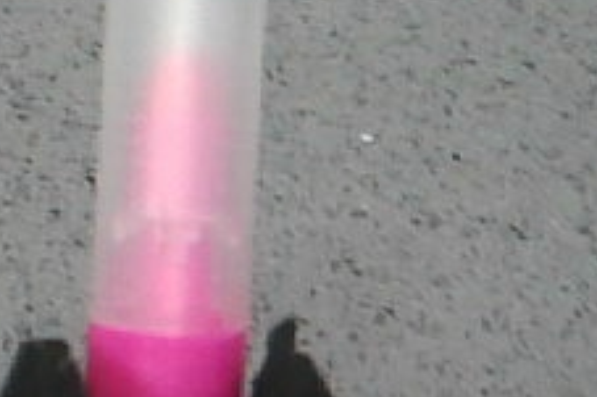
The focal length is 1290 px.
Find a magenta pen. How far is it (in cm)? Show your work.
Location: (182, 17)
Edges: (88, 352), (243, 361)
Size in pixels = sqrt((243 - 88)^2 + (361 - 352)^2) = 155 px
True size: about 1.2 cm
Depth = focal length * true size / size in pixels = 1290 * 1.2 / 155 = 10.0 cm
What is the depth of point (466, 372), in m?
0.261
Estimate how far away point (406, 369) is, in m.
0.262
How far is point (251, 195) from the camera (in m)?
0.106
